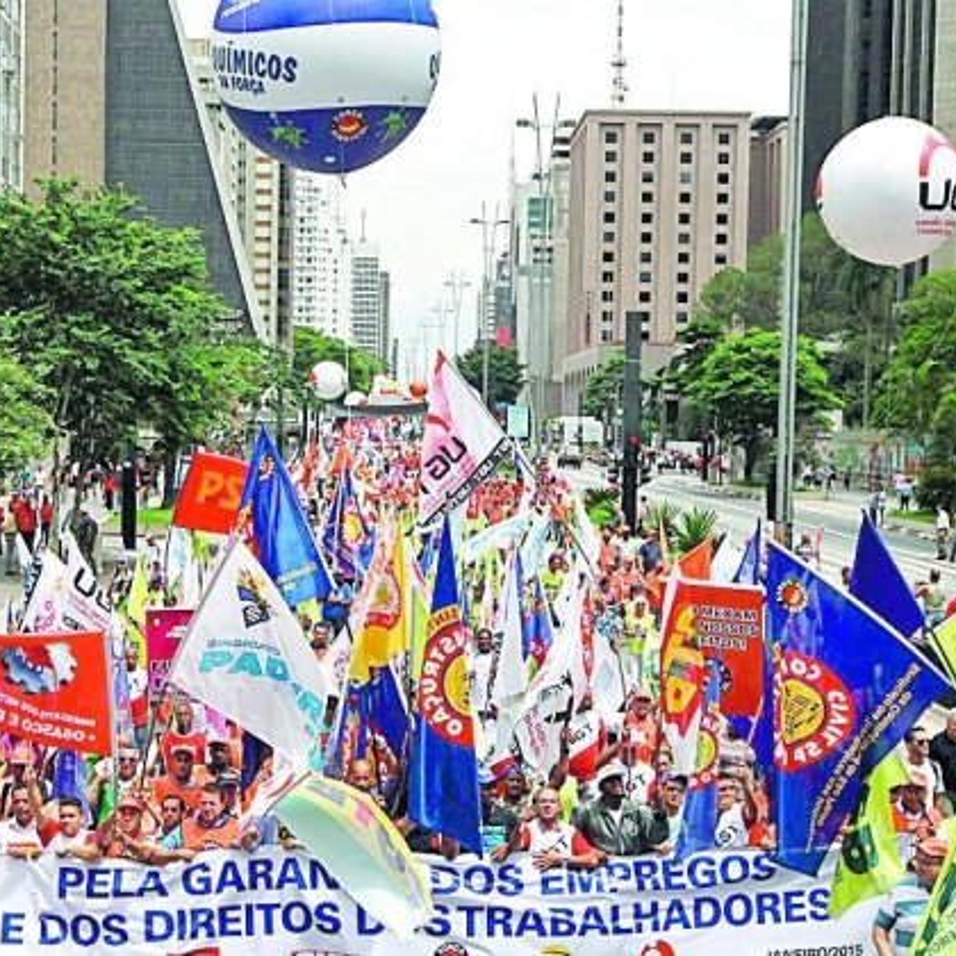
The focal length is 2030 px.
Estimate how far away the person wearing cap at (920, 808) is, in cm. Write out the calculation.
Edges: (917, 772), (917, 835)
True size ~ 31.0 cm
Size in the image = 835 - 772 = 63 px
Distance from the camera = focal length * true size / size in the image = 2030 * 31.0 / 63 = 998.9 cm
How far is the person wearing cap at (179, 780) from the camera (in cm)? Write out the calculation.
Edges: (187, 744), (187, 806)
True size ~ 33.0 cm
Size in the image = 806 - 744 = 62 px
Distance from the camera = focal length * true size / size in the image = 2030 * 33.0 / 62 = 1080.5 cm
